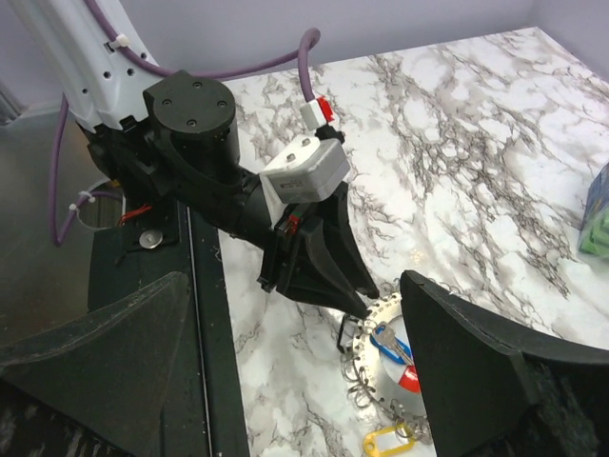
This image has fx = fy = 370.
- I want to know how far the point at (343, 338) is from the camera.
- 404 millimetres
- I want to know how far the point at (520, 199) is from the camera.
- 507 millimetres
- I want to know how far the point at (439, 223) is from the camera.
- 489 millimetres
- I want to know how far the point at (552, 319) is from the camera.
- 408 millimetres
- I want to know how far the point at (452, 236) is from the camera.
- 476 millimetres
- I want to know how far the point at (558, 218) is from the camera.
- 485 millimetres
